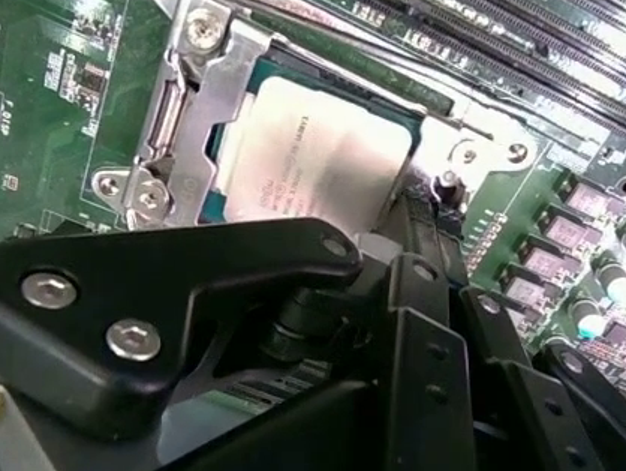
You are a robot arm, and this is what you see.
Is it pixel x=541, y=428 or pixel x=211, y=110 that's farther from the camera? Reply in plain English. That's pixel x=211, y=110.
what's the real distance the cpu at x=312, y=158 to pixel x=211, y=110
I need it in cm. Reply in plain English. Roughly 2.7 centimetres in a straight line.
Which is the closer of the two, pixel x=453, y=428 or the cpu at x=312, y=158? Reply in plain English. Looks like pixel x=453, y=428.
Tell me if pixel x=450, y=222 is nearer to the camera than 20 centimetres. Yes.
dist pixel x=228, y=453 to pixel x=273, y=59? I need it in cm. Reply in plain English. The distance is about 10.0 centimetres.
